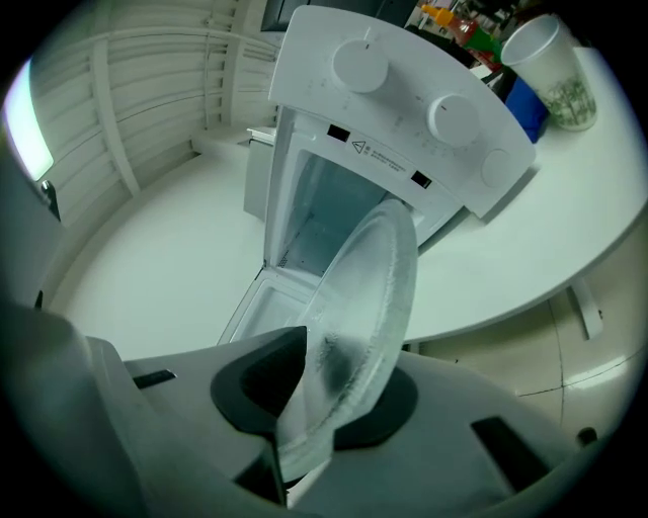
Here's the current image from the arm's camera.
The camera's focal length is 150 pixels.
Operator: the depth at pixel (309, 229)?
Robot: 49.9 cm or so.
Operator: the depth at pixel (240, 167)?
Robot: 135.1 cm or so.
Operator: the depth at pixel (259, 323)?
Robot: 30.4 cm or so.
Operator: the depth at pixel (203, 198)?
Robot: 101.5 cm or so.
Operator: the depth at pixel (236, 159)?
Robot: 129.5 cm or so.
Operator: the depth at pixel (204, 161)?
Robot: 127.1 cm or so.
